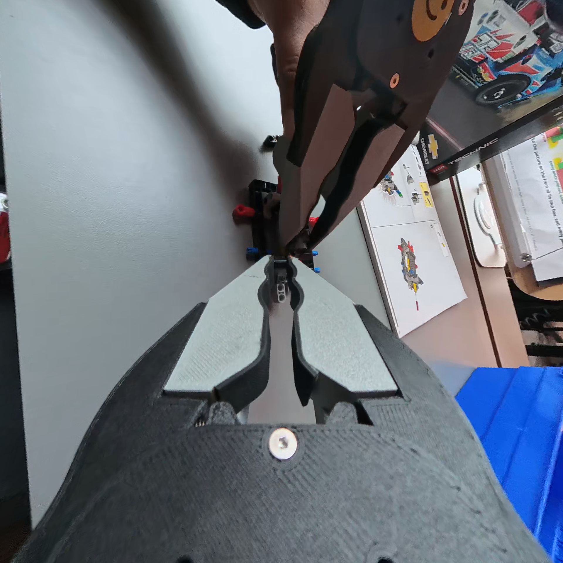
**Question:** Which is farther from the spot the photo was taken from, point (219, 391) or point (105, 42)?
**Answer:** point (105, 42)

**Question:** Would point (167, 208) be more than 80 mm from the camera in this shot?
**Answer:** yes

**Question:** Is point (127, 148) at a shallower depth than point (491, 503)?
**Answer:** no

**Question:** What distance separates point (293, 163) from the camera? [millimetres] Number only.
**Answer:** 138

**Question:** depth of point (83, 352)
[millimetres] Number only.
**Answer:** 128

